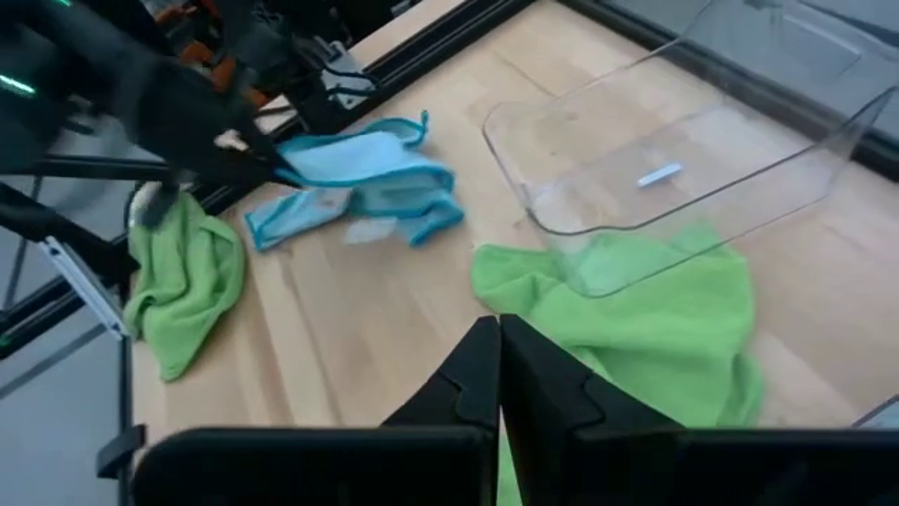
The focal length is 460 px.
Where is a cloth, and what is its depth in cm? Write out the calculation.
Location: (188, 253)
Endpoints: (133, 334), (217, 218)
Apparent span = √((217 − 133)² + (334 − 218)²) = 143 px
Physical span ≈ 17.6 cm
Depth = focal length × physical span / apparent span = 460 × 17.6 / 143 = 56.6 cm
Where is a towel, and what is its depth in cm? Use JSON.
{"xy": [660, 335], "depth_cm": 32.5}
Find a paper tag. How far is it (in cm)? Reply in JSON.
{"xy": [372, 229], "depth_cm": 52.9}
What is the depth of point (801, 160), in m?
0.395
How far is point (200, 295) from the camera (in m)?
0.525
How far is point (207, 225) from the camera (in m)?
0.595
